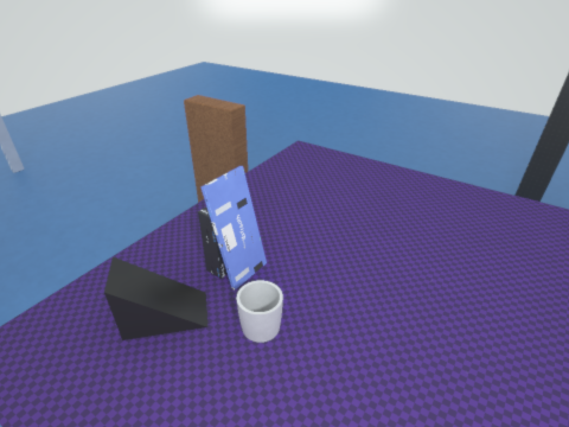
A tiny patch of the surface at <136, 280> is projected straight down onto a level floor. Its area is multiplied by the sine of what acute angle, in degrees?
52
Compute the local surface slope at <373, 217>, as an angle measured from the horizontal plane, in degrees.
0
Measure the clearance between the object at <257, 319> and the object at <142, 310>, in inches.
1.9
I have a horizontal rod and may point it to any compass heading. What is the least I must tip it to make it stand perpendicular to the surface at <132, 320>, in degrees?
0
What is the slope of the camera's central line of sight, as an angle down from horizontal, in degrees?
34
